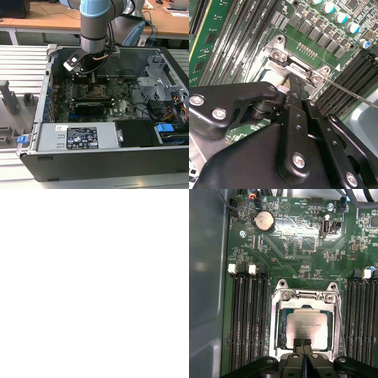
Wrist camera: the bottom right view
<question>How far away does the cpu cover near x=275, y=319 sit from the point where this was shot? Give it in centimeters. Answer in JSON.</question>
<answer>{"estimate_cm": 16.9}</answer>
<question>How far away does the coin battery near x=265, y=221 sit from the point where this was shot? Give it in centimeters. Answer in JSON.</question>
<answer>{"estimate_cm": 16.8}</answer>
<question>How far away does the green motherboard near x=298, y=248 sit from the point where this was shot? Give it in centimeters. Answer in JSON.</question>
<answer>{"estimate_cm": 17.1}</answer>
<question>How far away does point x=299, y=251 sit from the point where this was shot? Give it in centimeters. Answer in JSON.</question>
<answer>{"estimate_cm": 17.1}</answer>
